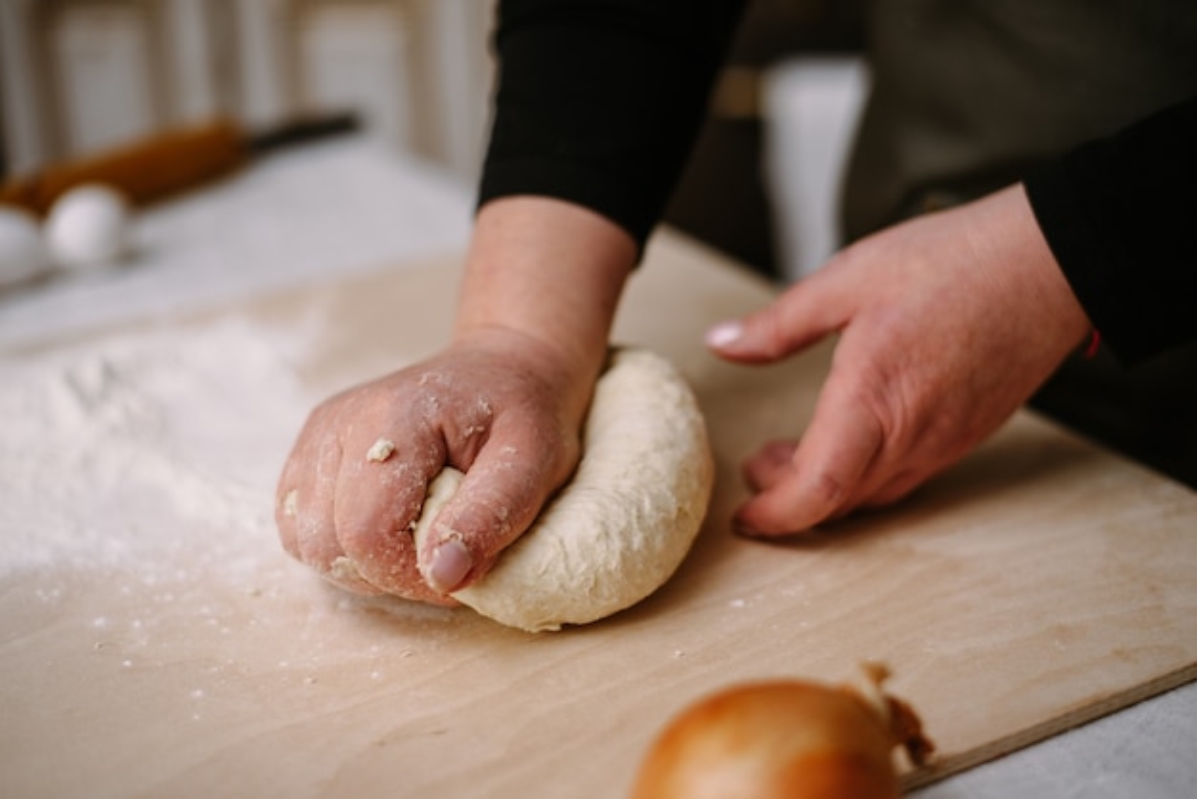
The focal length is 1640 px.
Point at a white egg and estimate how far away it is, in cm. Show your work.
Location: (88, 228)
Edge pixels: (54, 259), (123, 195)
Apparent size = √((123 - 54)² + (259 - 195)²) = 94 px
Physical size ≈ 5.0 cm
Depth = focal length · physical size / apparent size = 1640 · 5.0 / 94 = 87.2 cm
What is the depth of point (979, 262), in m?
0.527
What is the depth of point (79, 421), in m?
0.651
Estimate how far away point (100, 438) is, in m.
0.638
